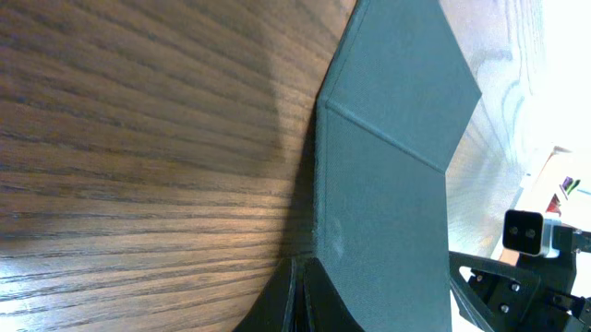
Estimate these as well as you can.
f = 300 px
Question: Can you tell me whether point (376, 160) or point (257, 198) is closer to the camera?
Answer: I'd say point (257, 198).

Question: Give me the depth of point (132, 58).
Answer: Somewhere near 74 mm.

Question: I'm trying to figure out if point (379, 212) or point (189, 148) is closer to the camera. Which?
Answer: It's point (189, 148).

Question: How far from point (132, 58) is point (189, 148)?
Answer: I get 30 mm.

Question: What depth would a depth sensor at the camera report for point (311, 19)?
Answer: Estimated at 109 mm.

